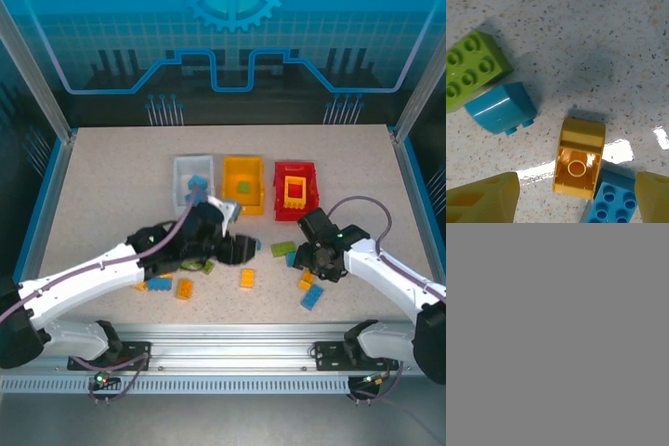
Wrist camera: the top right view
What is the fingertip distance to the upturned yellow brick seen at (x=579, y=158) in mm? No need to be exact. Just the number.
38
